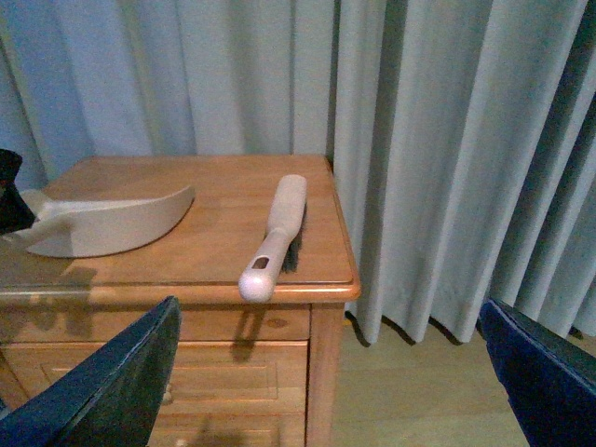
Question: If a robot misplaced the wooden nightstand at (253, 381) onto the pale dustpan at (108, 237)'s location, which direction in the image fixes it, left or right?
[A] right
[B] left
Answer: [A]

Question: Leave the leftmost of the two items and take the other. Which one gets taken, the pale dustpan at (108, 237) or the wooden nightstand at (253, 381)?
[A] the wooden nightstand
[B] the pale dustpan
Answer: [A]

